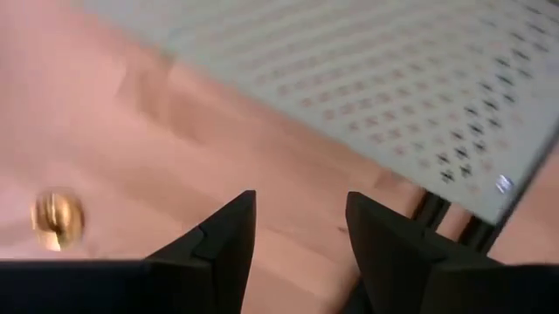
<question>Determine the distance from the surface at (233, 186) to the surface at (465, 28). Measure in cm.</question>
<answer>29.2</answer>
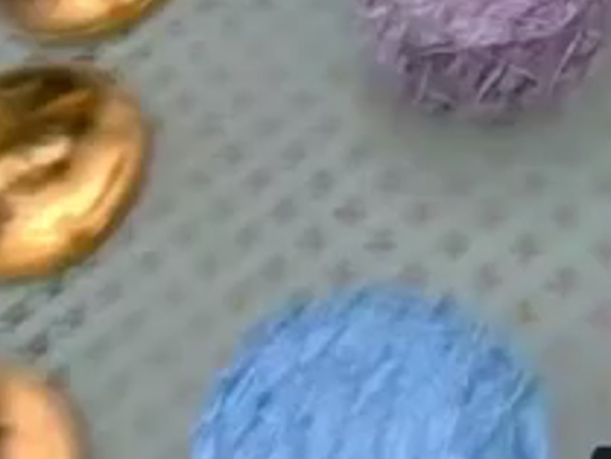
<question>Determine the distance from the surface at (501, 305) to the surface at (51, 144). Measure in cm.</question>
<answer>11.8</answer>
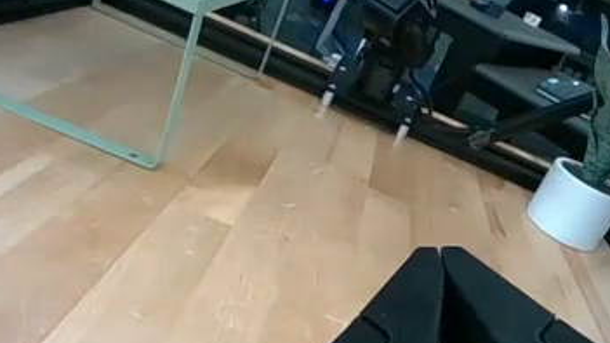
<question>Determine the distance from the surface at (541, 28) to the surface at (605, 192). Measure in cm.</question>
<answer>107.3</answer>
